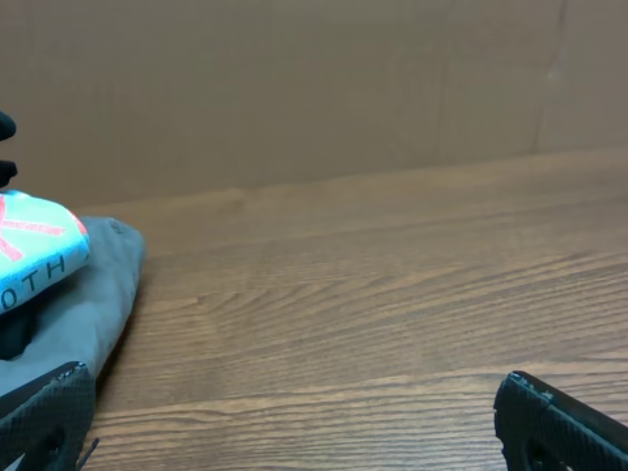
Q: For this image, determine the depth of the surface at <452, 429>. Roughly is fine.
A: Along the camera's viewing axis, the surface at <452, 429> is 0.26 m out.
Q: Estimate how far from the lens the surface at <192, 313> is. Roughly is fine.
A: Relative to the camera, the surface at <192, 313> sits at a depth of 0.38 m.
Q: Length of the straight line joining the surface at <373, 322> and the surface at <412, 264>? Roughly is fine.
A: The segment joining the surface at <373, 322> and the surface at <412, 264> has a length of 0.09 m.
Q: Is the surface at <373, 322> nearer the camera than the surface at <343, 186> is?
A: Yes.
